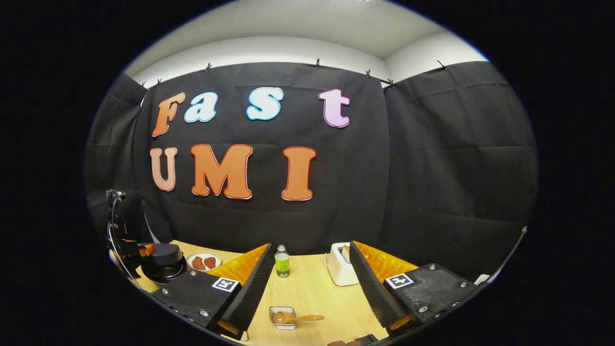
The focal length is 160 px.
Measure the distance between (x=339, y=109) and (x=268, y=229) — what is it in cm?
85.7

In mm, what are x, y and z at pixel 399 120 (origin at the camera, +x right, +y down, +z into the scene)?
(575, -402, 799)

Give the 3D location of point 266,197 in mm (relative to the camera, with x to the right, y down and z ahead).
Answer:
(-217, 121, 757)

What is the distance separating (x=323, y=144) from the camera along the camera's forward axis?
30.85 inches

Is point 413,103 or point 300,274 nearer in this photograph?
point 300,274

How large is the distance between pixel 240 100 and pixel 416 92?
105.5cm

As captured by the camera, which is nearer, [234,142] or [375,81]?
[234,142]

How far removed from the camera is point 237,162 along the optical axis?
70.4 cm

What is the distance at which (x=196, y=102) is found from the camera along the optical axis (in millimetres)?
619

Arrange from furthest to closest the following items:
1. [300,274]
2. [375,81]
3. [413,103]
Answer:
[375,81], [413,103], [300,274]

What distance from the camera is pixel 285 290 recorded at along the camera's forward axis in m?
0.452

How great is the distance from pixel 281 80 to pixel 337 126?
1.465 feet

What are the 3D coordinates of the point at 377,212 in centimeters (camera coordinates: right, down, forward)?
(43.7, 25.7, 88.1)

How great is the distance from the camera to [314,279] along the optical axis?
0.548 meters

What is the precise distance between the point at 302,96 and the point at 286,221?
2.562 ft

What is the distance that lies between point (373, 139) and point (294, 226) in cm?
72.8

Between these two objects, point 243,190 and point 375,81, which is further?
point 375,81

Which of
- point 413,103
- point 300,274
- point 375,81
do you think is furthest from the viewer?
point 375,81

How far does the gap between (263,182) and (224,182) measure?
0.699 ft

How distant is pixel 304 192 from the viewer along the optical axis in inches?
31.03

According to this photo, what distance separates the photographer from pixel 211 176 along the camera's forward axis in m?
0.682

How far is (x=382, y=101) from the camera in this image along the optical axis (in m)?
0.837

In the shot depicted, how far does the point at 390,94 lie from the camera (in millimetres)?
828
